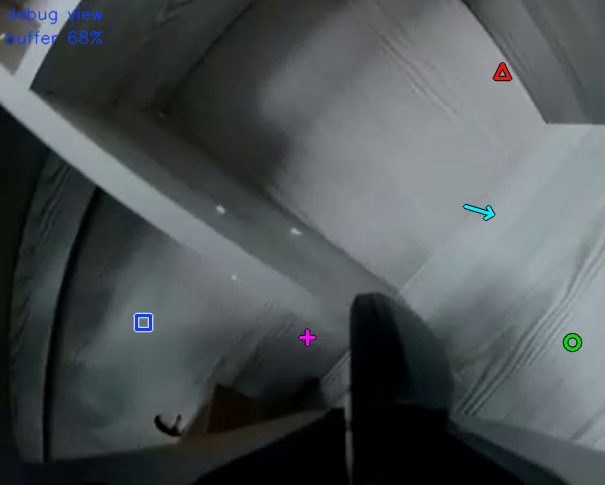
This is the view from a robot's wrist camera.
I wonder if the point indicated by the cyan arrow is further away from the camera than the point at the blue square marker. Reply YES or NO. NO.
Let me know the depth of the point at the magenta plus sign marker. 11.0 inches.
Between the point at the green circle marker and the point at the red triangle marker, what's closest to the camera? The point at the green circle marker.
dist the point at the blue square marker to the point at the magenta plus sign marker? 6.6 inches.
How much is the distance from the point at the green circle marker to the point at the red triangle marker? 9.5 inches.
